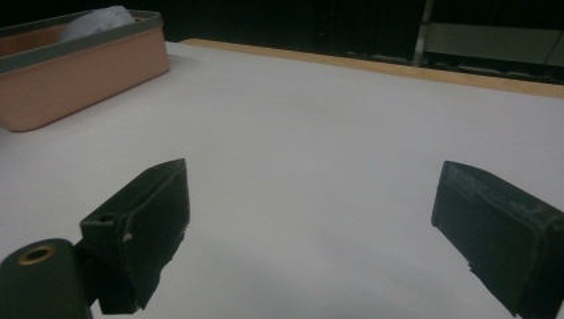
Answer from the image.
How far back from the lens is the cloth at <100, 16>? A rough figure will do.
430 mm.
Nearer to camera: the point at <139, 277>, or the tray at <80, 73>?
The point at <139, 277>.
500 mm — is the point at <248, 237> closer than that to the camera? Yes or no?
Yes.
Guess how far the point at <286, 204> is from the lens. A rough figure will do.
234 mm.
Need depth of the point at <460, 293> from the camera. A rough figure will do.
168 mm.
